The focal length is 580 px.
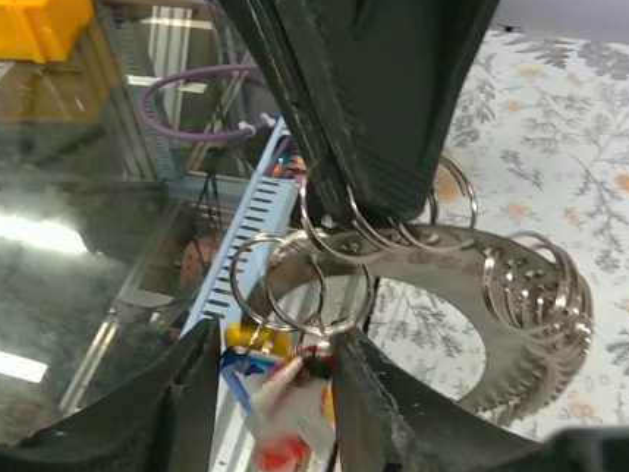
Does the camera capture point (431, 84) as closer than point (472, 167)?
Yes

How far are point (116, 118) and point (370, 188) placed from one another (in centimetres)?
54.2

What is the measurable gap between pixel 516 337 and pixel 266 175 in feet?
1.363

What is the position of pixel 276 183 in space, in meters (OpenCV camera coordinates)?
(-0.035, -0.047, 0.521)

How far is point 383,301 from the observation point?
0.443 metres

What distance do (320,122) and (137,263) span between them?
1.279 feet

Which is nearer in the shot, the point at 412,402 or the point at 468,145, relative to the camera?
the point at 412,402

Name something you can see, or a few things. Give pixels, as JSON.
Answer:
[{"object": "keyring", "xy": [510, 324]}]

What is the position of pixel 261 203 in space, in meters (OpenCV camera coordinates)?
(-0.047, -0.029, 0.507)

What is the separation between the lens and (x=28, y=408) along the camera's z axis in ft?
1.289

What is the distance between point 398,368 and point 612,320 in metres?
0.380

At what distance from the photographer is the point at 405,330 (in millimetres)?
426

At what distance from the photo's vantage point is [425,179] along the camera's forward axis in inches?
4.35

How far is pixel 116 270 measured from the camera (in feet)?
1.533

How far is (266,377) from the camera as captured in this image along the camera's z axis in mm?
129

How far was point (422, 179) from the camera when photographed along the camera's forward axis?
110 mm

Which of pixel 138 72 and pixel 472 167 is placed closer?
pixel 472 167

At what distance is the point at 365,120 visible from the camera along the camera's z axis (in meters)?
0.105
